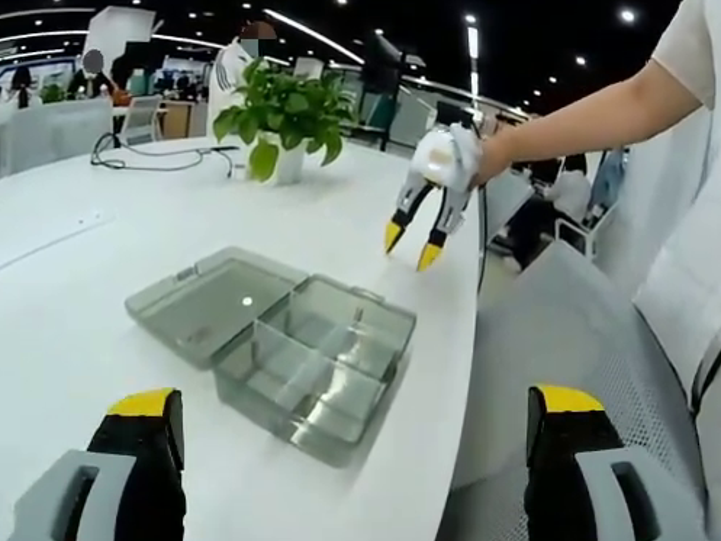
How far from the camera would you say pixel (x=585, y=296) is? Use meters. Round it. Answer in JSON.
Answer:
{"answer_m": 0.25}
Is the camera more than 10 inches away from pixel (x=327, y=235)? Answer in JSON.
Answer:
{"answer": true}
